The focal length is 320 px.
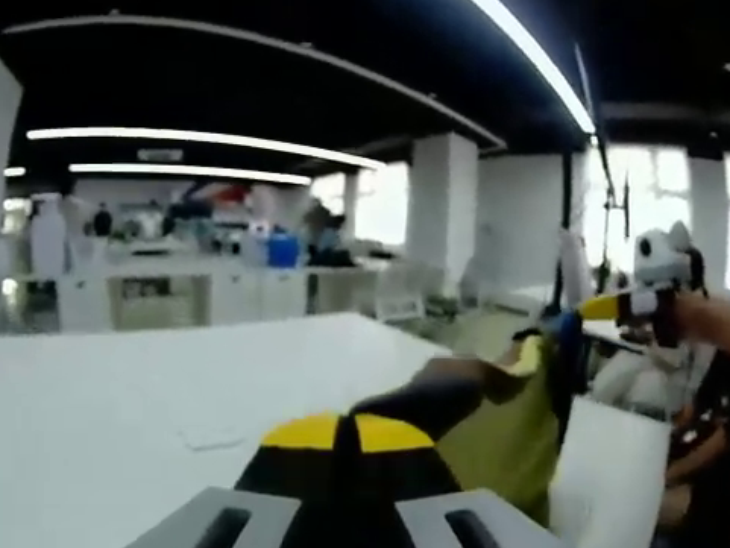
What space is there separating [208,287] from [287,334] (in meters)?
1.50

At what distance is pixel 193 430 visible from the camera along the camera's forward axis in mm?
429

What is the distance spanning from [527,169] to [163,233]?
19.788 feet

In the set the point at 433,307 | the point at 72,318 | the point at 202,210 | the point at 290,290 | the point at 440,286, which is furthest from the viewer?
the point at 202,210

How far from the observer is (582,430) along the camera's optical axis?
470mm

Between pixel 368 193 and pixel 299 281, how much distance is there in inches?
139.62

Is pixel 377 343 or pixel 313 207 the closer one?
pixel 377 343

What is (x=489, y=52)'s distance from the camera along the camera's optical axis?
7.708 ft

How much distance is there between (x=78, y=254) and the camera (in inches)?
58.69

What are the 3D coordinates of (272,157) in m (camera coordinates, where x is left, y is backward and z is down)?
(1.764, -5.771, -2.269)

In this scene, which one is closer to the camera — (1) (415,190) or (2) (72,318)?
(2) (72,318)

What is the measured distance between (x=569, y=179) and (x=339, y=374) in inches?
35.04

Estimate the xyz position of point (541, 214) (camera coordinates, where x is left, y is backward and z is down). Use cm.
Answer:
(-254.3, -409.7, -84.7)

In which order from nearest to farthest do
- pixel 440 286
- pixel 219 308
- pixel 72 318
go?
1. pixel 72 318
2. pixel 219 308
3. pixel 440 286

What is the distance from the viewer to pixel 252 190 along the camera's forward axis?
18.714 ft

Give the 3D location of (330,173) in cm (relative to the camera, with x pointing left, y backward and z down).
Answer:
(66.0, -602.2, -194.2)

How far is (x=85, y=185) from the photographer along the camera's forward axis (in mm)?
4074

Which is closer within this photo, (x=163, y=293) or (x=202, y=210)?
(x=163, y=293)

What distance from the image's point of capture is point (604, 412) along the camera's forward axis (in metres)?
0.52

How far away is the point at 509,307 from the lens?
4354 mm

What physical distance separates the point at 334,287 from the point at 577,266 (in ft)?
8.30

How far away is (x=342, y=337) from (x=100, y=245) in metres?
1.86

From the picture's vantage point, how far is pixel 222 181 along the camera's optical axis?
5371 mm
